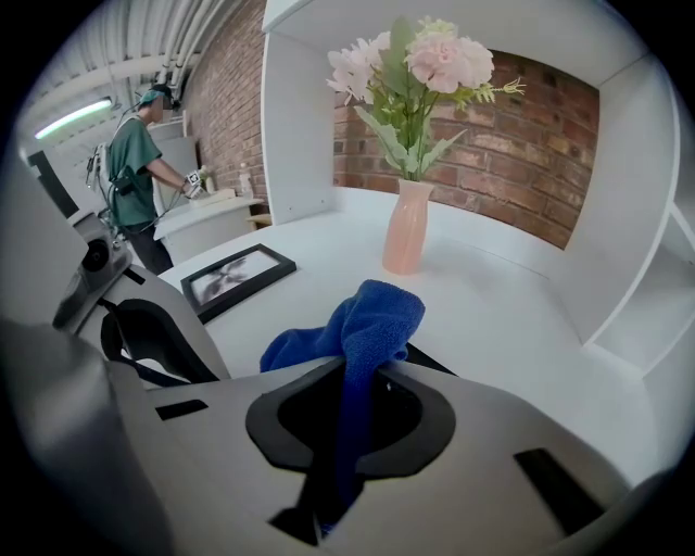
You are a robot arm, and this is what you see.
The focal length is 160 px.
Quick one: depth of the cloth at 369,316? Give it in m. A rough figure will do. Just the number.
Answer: 0.11
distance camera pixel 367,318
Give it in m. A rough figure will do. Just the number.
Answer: 0.11
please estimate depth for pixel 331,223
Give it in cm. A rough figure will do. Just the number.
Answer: 42
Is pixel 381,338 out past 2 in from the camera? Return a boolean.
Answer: True
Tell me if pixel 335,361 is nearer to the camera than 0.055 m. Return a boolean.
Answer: False
